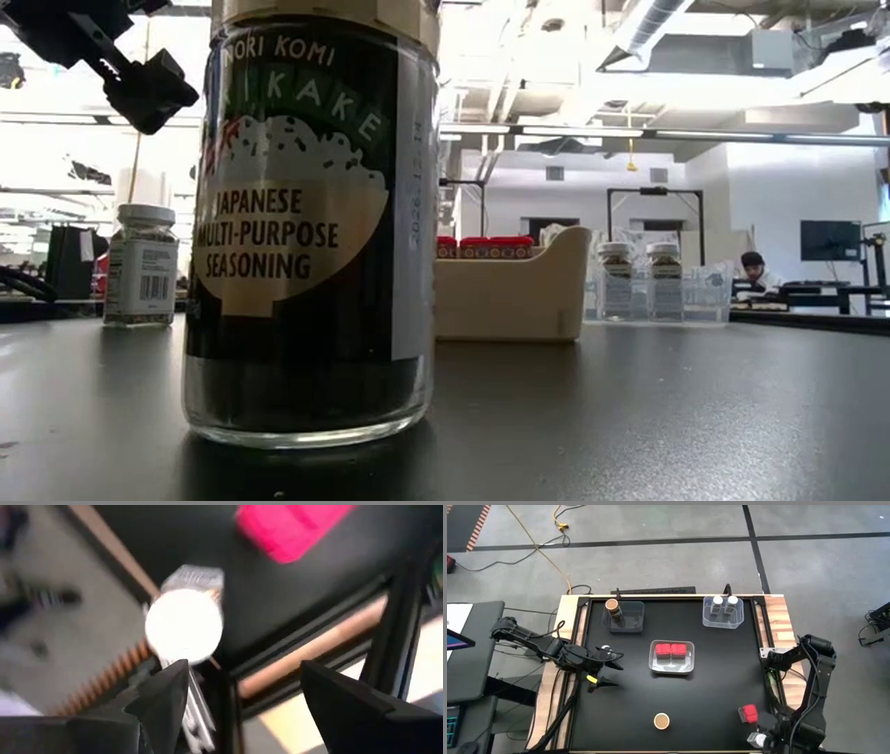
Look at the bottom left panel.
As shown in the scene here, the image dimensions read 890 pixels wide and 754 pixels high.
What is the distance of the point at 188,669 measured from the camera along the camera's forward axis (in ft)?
0.342

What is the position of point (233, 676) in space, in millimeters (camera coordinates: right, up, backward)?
(11, -52, -256)

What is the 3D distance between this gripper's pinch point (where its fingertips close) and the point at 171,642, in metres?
0.051

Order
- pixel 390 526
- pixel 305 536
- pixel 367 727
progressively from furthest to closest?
pixel 390 526
pixel 305 536
pixel 367 727

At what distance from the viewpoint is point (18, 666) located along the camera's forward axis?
0.989 m

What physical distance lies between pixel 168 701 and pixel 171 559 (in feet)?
0.569

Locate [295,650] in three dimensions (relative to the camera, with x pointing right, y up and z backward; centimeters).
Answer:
(7.8, -2.2, -24.6)

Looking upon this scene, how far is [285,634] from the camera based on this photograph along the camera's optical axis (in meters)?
0.242

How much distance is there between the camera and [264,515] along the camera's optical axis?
0.428 ft

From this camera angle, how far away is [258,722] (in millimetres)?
291

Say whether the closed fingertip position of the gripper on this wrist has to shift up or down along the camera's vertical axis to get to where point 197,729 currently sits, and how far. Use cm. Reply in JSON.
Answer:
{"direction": "down", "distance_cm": 6.4}

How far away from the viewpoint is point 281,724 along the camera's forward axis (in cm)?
29.7

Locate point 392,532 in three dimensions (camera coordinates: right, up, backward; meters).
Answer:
(0.158, 0.092, -0.208)

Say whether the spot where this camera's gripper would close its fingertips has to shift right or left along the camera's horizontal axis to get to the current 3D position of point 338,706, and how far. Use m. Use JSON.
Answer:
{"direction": "right", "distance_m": 0.028}

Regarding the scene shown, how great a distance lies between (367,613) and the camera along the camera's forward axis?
0.744 feet

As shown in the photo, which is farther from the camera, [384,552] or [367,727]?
[384,552]

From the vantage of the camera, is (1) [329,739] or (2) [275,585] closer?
(1) [329,739]

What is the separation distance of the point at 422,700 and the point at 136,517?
396 mm

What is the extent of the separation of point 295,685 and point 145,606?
19.3 cm

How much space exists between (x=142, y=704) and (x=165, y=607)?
0.248ft

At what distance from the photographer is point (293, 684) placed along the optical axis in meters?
0.265

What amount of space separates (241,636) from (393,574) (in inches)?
6.23

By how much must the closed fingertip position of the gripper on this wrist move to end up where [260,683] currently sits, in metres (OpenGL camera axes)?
(0.033, -0.044, -0.161)

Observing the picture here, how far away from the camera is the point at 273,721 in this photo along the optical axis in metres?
0.293

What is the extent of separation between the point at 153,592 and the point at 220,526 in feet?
0.310

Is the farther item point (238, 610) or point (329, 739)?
point (238, 610)

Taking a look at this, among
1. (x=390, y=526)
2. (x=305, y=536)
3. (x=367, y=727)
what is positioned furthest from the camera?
(x=390, y=526)
